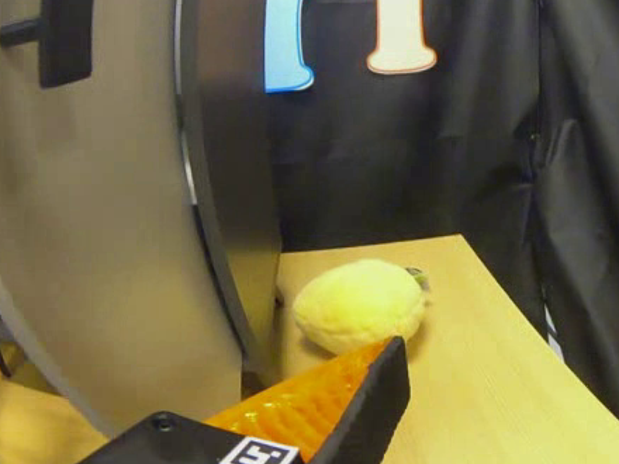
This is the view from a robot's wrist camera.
Estimate depth: the spot at pixel (512,190). I need it in millimetres. No need to be exact. Leave out the unit. Answer: 1125
Checking: how far is the spot at pixel (512,190) from the spot at pixel (187,253) in millimetres? No need to be exact. Leave out the unit. Answer: 1013
I'm wondering how far the spot at pixel (521,459) is from the spot at pixel (428,82). I need it in millimetres. No need to be exact. Leave out the unit. Answer: 994
does the spot at pixel (428,82) sit further than 2000 millimetres away from the lens
Answer yes or no. Answer: no
Depth estimate for the spot at pixel (563,405), please. I need it in millimetres. No need to be exact. Leave out the unit. Answer: 423
How far is the spot at pixel (424,103) from where the picture was taken in millimetres? No need to be exact. Leave out the unit. Answer: 1082
Estimate depth: the spot at pixel (521,459). I need it in millimetres. No need to be exact. Leave out the unit. Answer: 381
The spot at pixel (187,253) nearer to the lens than the spot at pixel (480,153)? Answer yes or no. Answer: yes
